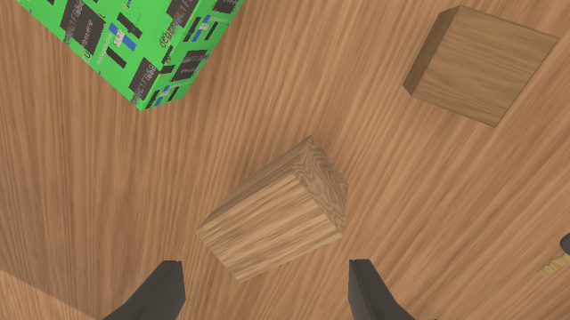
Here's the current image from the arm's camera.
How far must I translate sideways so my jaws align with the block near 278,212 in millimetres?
right by 3
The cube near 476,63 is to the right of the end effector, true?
yes
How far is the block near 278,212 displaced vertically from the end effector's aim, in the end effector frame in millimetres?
up by 6
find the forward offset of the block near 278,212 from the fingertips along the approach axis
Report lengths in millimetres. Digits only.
51
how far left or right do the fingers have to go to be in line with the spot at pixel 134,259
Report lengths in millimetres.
left by 163
